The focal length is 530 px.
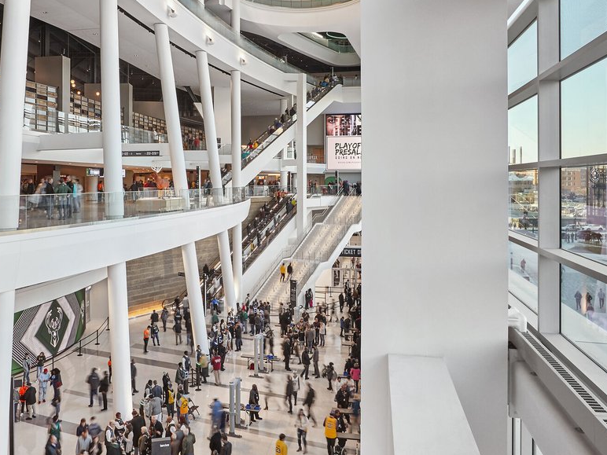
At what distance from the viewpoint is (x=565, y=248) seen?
2587mm

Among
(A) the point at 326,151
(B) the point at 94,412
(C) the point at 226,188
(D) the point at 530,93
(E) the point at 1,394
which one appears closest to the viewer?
(D) the point at 530,93

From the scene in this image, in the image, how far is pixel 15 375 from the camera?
14279mm

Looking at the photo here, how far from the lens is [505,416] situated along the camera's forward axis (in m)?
2.10

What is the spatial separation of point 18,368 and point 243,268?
10.5 meters

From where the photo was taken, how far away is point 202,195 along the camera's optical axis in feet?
48.9

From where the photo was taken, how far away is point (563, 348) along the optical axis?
237cm

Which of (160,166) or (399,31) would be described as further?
(160,166)

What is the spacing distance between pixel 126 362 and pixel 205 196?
18.0 feet

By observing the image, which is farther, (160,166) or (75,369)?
(160,166)

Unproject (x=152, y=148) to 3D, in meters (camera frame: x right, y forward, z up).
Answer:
(-5.85, 20.10, 3.08)

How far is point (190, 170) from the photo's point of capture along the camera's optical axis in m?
32.6

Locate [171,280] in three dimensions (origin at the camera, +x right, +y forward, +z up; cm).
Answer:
(-576, 2298, -228)

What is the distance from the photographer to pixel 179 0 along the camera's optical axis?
14723 millimetres

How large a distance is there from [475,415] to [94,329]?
748 inches

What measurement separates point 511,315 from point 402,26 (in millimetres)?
1281

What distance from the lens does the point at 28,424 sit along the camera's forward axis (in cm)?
1119

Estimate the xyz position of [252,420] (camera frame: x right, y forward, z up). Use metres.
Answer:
(-1.06, 11.13, -3.94)

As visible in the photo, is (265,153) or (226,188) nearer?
(226,188)

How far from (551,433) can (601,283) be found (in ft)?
2.00

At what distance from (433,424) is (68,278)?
1370 centimetres

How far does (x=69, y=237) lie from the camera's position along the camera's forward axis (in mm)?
8762

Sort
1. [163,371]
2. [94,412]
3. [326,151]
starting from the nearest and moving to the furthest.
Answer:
[94,412] → [163,371] → [326,151]
